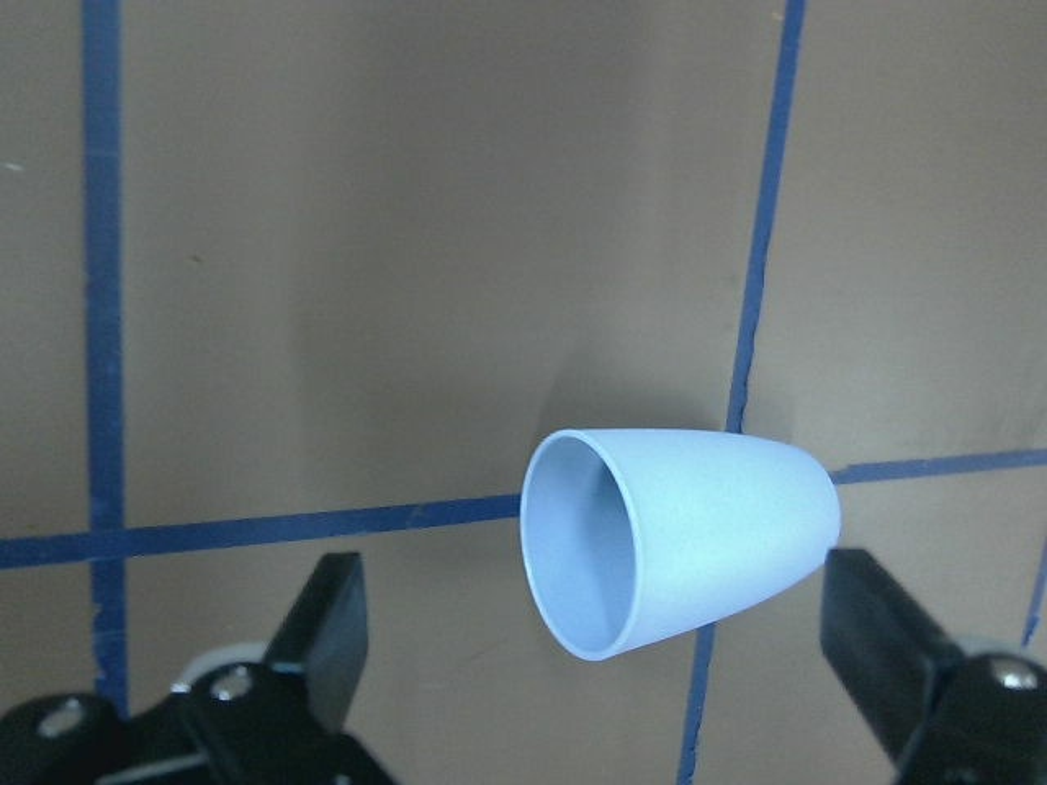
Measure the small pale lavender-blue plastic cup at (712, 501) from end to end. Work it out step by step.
Actual span ≈ 12.1 cm
Edges: (526, 563), (821, 465)
Apparent span = √((821 - 526)² + (563 - 465)²) = 311 px
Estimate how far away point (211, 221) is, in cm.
23.7
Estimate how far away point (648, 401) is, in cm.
31.5
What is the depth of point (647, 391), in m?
0.314
